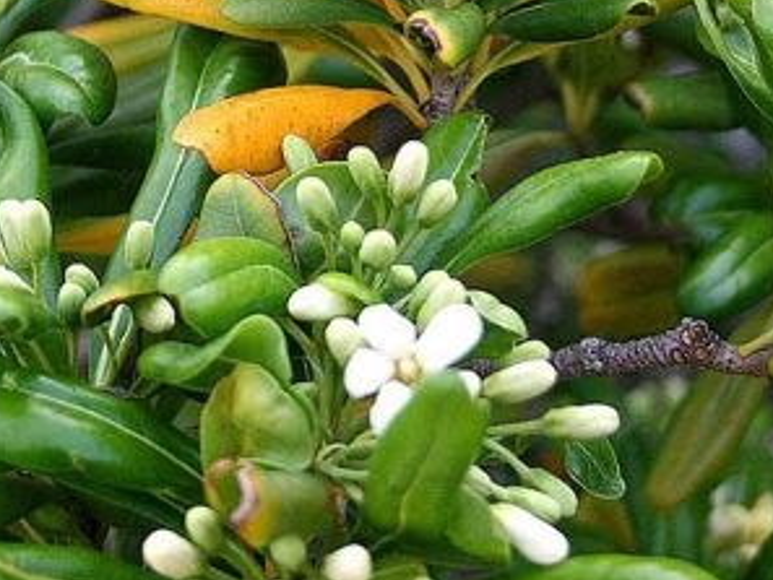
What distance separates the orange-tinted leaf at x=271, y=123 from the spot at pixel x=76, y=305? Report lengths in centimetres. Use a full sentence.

A string stretched from the orange-tinted leaf at x=271, y=123 to the spot at pixel x=76, y=305 would measure 5.4 centimeters.

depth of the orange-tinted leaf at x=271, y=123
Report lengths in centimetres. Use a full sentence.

The distance between the camera and the orange-tinted leaf at x=271, y=123 comes out to 47.1 centimeters.

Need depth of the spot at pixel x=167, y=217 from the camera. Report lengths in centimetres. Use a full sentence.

The camera sees the spot at pixel x=167, y=217 at a depth of 47.3 centimeters.

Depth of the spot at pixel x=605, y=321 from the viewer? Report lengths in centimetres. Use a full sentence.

The estimated depth of the spot at pixel x=605, y=321 from the camera is 57.0 centimeters.

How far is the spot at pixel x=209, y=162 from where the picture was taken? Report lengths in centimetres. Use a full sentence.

The spot at pixel x=209, y=162 appears at a camera distance of 46.8 centimeters.

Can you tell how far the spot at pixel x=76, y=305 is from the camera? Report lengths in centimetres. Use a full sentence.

The distance from the camera to the spot at pixel x=76, y=305 is 43.8 centimeters.

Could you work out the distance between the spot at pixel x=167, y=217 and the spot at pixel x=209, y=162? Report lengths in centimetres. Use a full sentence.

Measured point to point, the spot at pixel x=167, y=217 and the spot at pixel x=209, y=162 are 1.3 centimeters apart.

